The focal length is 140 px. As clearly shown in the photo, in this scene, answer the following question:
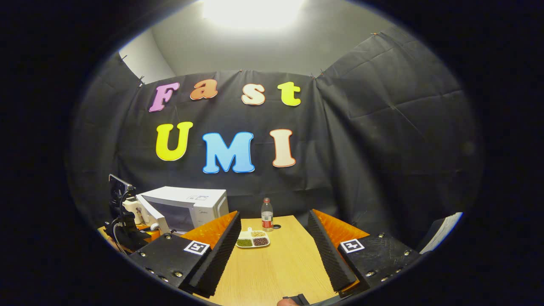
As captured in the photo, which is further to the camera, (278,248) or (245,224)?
(245,224)

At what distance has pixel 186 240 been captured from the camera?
64mm

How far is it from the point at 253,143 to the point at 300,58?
4.675 ft

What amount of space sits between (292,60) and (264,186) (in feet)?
5.323

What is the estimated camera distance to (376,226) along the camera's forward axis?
1.581 ft

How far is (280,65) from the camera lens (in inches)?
47.35

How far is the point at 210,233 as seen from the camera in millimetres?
88

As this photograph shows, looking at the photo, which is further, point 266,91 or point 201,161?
point 266,91

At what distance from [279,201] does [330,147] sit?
56.9 cm

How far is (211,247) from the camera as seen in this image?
6.8cm

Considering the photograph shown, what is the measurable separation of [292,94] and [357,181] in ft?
2.967

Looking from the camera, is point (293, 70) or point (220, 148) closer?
point (220, 148)

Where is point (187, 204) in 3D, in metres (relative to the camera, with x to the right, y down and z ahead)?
(-0.339, 0.215, 0.426)

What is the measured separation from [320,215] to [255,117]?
0.921 m

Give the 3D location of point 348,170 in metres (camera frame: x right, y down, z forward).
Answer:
(0.462, 0.103, 0.745)

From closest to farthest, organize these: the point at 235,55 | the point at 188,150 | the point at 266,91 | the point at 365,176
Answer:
the point at 365,176, the point at 188,150, the point at 266,91, the point at 235,55

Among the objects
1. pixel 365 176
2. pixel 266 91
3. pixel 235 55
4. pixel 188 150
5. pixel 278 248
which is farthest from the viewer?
pixel 235 55

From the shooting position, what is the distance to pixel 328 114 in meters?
0.947

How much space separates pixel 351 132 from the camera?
75.1cm

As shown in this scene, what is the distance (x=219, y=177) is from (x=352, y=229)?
0.851 metres

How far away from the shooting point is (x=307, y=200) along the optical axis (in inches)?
36.01

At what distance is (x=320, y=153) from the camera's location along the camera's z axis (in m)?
0.963

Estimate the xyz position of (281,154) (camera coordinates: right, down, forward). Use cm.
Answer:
(5.7, -1.1, 94.1)
